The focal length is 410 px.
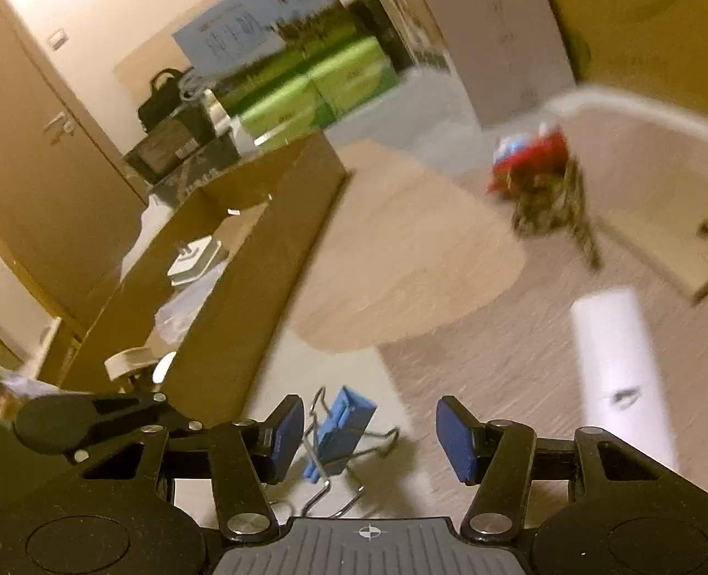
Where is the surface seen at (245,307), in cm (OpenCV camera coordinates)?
(-8.1, 1.4, 30.2)

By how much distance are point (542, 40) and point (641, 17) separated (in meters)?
0.123

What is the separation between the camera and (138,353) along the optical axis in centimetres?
35.8

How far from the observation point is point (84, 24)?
4.138ft

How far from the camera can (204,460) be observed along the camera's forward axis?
8.6 centimetres

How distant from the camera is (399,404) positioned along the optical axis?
0.223 meters

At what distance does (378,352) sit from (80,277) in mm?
2188

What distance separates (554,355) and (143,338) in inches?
16.60

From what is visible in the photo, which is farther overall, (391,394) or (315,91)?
(315,91)

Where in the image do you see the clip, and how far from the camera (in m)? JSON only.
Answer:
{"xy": [342, 425], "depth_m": 0.148}

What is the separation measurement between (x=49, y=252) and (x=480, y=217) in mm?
2217

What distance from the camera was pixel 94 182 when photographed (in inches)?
65.51

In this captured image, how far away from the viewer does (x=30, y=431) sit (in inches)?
5.74

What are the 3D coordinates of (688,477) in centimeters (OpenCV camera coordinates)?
(13.8, 7.7, 11.4)

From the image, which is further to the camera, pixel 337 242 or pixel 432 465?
pixel 337 242

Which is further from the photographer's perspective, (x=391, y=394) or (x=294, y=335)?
(x=294, y=335)

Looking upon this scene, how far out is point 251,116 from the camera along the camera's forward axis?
24.15 inches

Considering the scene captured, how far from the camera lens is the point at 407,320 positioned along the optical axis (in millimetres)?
264
